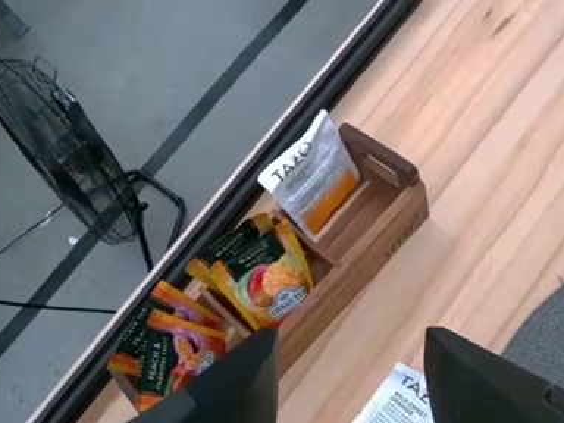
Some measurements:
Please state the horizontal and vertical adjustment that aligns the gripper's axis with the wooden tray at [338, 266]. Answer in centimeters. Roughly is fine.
Go 1 cm to the right and 5 cm down.

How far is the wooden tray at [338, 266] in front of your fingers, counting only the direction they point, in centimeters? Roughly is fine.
20 cm along the approach axis.

